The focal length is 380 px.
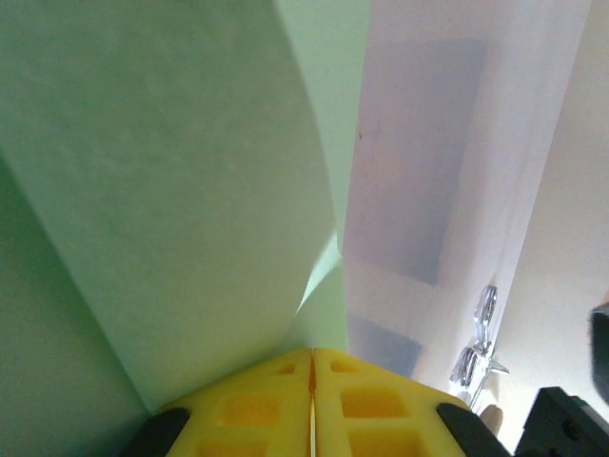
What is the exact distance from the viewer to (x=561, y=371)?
1.902 feet

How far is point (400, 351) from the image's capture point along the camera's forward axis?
0.177 m

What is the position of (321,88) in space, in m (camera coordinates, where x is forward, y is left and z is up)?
(0.078, -0.003, 0.029)

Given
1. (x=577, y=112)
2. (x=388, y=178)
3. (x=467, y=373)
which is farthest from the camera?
(x=577, y=112)

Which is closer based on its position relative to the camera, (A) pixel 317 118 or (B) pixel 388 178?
(A) pixel 317 118

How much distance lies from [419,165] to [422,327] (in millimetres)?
101

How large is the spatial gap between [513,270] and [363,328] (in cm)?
49.0

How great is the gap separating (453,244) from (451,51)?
0.107m

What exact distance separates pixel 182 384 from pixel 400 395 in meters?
0.040

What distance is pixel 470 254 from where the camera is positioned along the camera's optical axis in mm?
254

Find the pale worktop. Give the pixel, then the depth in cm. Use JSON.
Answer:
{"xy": [419, 171], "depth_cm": 13.6}

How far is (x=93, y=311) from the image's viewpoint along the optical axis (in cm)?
5.2

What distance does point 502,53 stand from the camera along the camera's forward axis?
188 mm

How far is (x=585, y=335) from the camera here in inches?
21.69

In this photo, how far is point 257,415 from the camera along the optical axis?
0.229 ft

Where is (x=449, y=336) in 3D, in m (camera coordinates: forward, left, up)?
(0.272, -0.105, -0.079)

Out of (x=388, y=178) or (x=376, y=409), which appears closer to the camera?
(x=376, y=409)

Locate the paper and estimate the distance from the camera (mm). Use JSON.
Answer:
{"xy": [171, 190], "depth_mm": 56}

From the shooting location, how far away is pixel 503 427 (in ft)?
2.157
